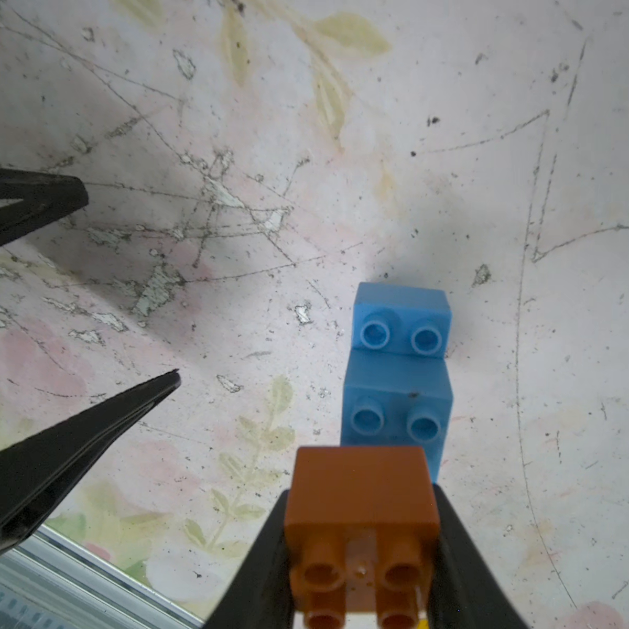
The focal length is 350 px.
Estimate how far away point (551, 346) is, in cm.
17.3
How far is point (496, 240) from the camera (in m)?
0.16
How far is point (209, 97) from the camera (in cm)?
14.8
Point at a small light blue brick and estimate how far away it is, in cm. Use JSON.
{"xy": [396, 391], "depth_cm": 10.1}
